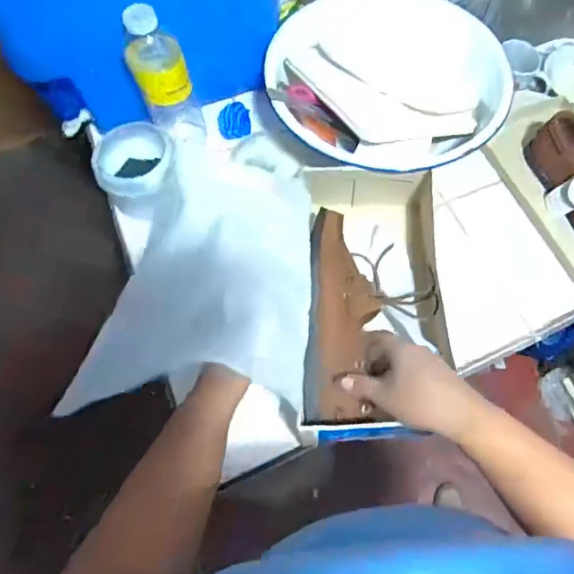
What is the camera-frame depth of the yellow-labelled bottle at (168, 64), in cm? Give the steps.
Opposite edges: (132, 4), (198, 142)
Physical span parallel to the image plane ≈ 18.3 cm
Apparent span = √((198 - 132)² + (142 - 4)²) = 153 px
Focal length ≈ 510 px
Distance from the camera = focal length · physical span / apparent span = 510 · 18.3 / 153 = 61.0 cm
